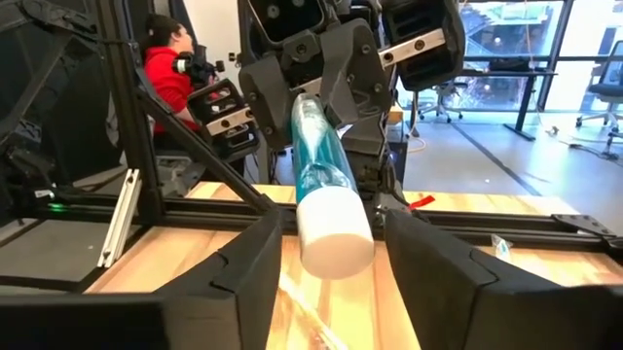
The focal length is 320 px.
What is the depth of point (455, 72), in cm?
20.5
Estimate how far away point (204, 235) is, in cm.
52.1
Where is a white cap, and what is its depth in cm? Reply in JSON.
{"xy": [334, 227], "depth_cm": 8.6}
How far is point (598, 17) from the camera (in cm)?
365.3
